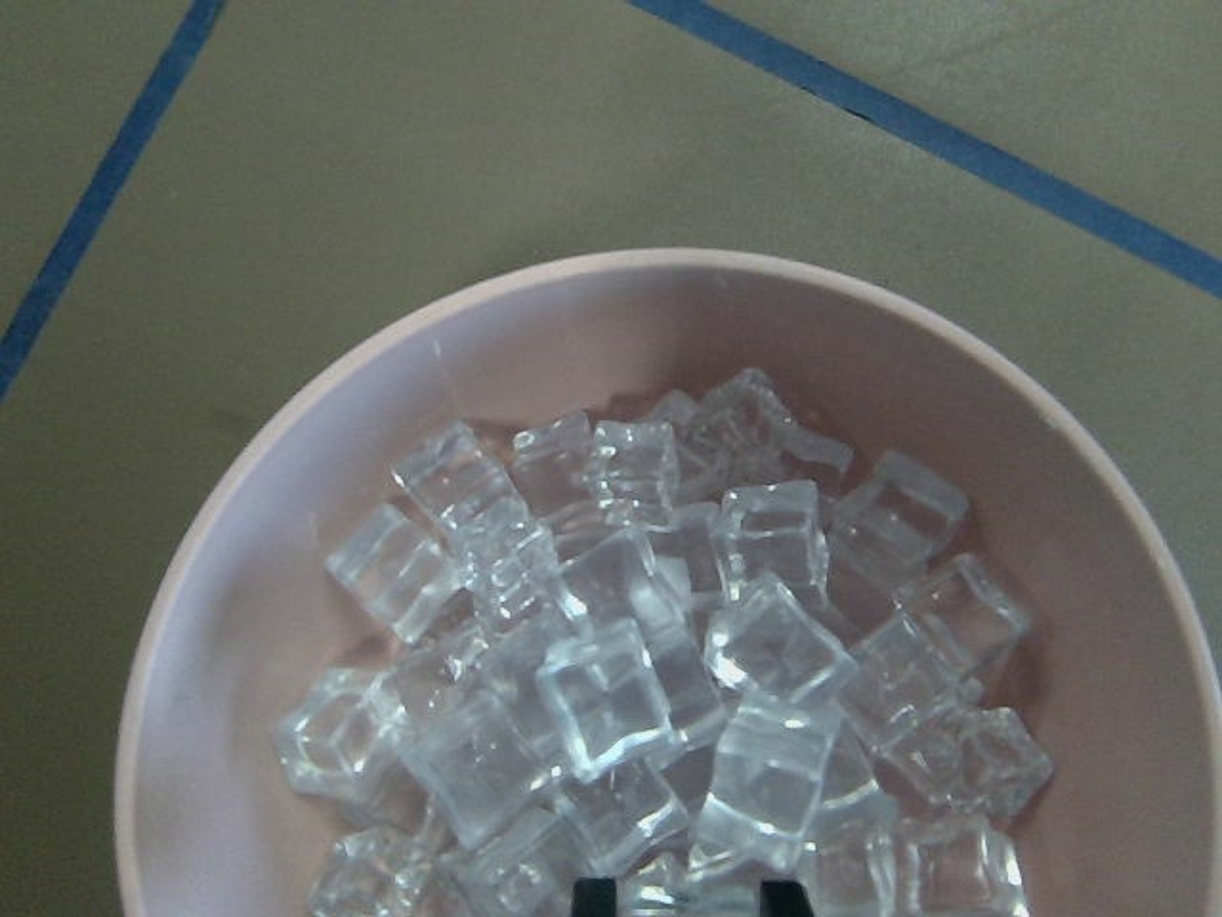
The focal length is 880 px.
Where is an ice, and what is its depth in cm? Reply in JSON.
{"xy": [396, 572], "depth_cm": 21.4}
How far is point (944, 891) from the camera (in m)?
0.200
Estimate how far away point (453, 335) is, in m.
0.172
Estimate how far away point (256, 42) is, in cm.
27.1
